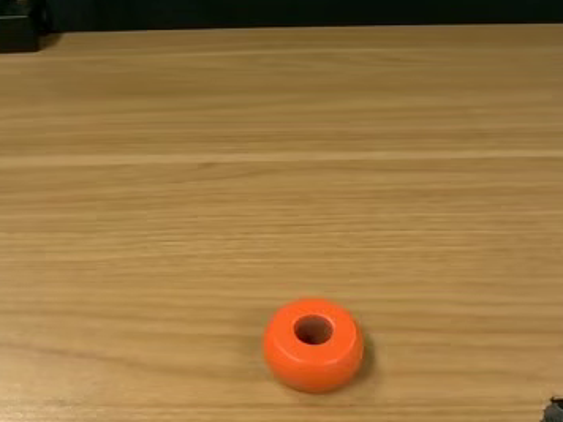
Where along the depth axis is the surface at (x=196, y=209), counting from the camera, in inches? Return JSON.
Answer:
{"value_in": 14.6}
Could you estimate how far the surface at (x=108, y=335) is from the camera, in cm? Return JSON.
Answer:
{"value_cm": 29.2}
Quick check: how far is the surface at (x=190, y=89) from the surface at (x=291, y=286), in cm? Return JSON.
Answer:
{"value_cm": 23.8}
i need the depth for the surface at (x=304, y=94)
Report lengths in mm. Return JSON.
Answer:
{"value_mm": 491}
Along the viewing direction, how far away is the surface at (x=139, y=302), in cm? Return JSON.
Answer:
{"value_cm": 30.9}
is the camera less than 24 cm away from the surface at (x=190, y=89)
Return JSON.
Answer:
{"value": false}
